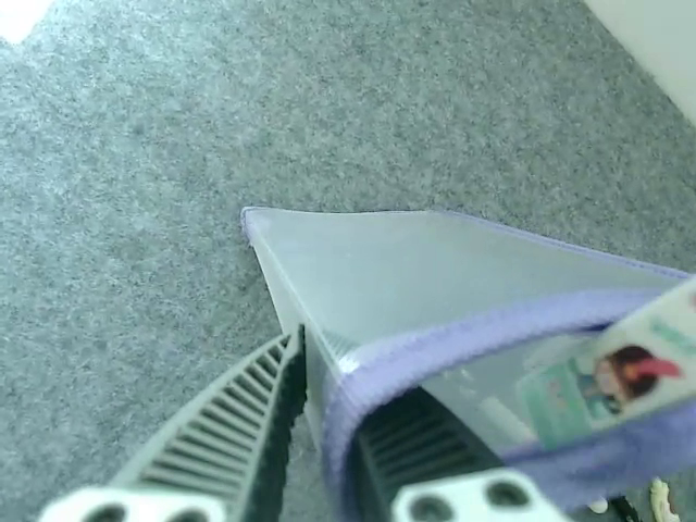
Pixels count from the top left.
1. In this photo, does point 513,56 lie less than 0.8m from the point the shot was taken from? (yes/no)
yes
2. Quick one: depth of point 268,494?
8.7cm
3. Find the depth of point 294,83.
30.6cm
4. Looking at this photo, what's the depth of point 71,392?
24.2cm
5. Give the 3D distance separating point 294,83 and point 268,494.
26.8cm
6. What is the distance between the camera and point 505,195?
33.9cm
